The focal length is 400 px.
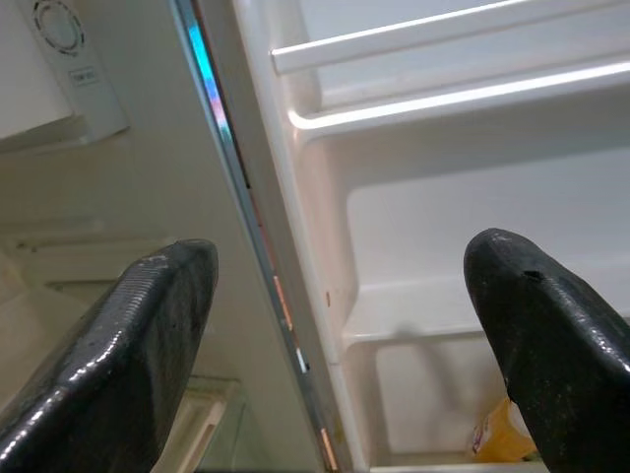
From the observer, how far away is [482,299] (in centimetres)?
9.1

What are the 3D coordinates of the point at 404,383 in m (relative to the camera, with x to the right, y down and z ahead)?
(0.116, 0.198, 0.532)

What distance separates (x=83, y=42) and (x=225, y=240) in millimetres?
220

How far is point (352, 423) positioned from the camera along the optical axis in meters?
0.432

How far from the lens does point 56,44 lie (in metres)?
0.322

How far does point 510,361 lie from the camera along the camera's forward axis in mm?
82

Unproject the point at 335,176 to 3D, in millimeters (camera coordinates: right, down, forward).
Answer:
(17, -54, 371)

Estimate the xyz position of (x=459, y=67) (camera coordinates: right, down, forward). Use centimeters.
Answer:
(10.5, -12.3, 29.2)

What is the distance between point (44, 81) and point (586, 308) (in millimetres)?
385

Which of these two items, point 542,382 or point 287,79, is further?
point 287,79

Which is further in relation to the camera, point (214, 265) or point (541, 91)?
point (541, 91)

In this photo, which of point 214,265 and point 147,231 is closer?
point 214,265

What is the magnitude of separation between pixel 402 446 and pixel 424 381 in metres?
0.143

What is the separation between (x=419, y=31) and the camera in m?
0.239

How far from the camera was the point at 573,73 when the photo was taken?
243mm

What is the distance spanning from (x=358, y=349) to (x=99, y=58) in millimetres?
358

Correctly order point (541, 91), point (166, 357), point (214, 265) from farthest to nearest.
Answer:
point (541, 91) → point (214, 265) → point (166, 357)

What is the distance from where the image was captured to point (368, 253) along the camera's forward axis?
0.417 metres

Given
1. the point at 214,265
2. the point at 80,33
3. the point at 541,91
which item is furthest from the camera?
the point at 80,33

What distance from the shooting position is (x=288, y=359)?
0.518 meters

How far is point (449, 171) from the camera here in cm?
37.0

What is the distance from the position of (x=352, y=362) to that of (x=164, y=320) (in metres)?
0.352

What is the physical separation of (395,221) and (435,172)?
0.061 meters
